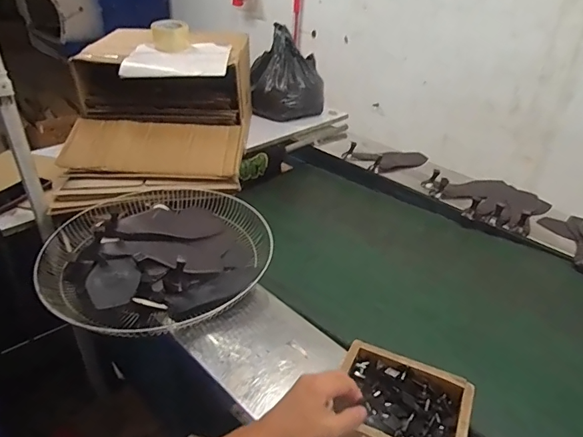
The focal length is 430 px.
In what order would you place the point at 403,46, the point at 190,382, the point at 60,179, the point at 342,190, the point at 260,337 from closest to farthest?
the point at 260,337 < the point at 60,179 < the point at 342,190 < the point at 190,382 < the point at 403,46

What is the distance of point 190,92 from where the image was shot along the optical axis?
1283mm

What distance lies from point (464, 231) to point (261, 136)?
743 millimetres

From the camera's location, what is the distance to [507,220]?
1.084 metres

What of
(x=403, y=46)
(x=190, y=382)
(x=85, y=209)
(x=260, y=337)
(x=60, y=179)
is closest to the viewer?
(x=260, y=337)

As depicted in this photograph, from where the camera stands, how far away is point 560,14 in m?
1.621

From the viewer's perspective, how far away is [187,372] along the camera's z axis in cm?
168.6

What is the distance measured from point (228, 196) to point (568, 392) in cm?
77.5

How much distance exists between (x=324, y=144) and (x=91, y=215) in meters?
0.808

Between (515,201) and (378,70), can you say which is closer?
(515,201)

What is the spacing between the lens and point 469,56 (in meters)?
1.907

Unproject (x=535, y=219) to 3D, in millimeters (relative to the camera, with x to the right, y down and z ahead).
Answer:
(623, 3, 1109)

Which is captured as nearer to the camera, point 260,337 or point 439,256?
point 260,337

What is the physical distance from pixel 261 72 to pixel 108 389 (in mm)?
1254

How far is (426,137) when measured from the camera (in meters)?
2.116

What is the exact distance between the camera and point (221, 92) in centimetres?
129.5

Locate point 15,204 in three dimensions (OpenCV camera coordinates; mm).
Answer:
(-658, -33, 1031)

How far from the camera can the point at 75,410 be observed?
4.842 ft

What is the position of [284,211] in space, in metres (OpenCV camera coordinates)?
(-0.020, -0.020, 1.213)

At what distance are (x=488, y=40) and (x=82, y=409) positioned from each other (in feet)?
6.961

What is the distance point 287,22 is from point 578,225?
2.033 metres

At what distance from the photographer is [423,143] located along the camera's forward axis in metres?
2.130

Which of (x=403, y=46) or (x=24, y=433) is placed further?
(x=403, y=46)
